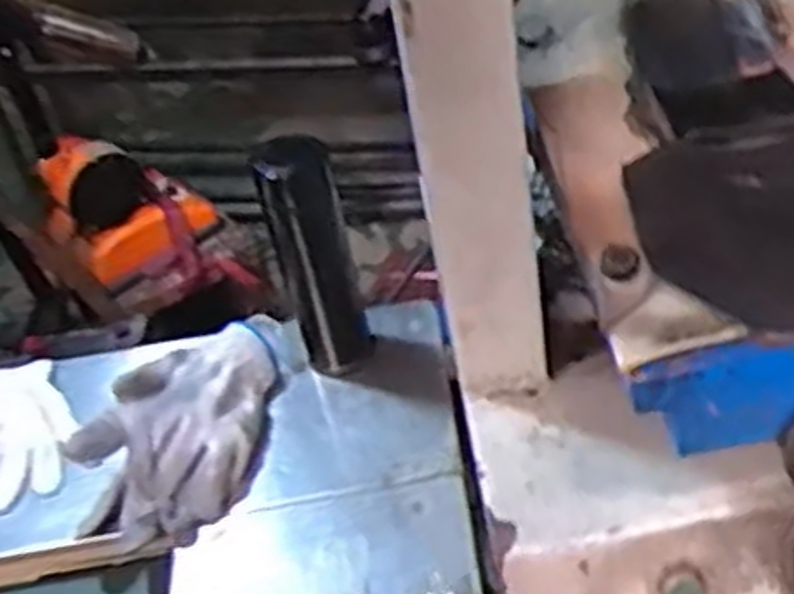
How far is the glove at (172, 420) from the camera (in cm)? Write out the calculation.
Opposite edges: (68, 458), (279, 323)
Physical size ≈ 22.4 cm
Size in pixels = √((279 − 68)² + (458 − 323)²) = 250 px
Focal length ≈ 1100 px
Depth = focal length × physical size / size in pixels = 1100 × 22.4 / 250 = 98.6 cm
